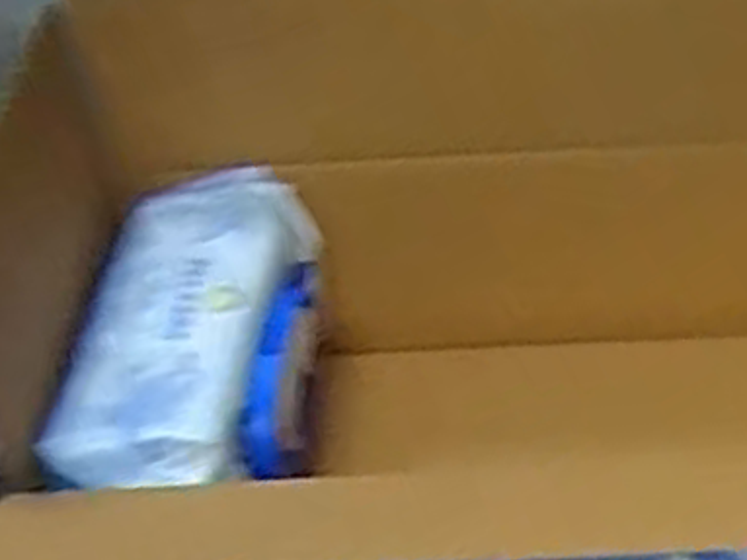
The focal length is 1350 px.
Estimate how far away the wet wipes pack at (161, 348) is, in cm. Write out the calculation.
Edge pixels: (199, 176), (199, 486)
Real size: about 12.1 cm
Apparent size = 486 - 176 = 310 px
Distance = focal length * real size / apparent size = 1350 * 12.1 / 310 = 52.7 cm
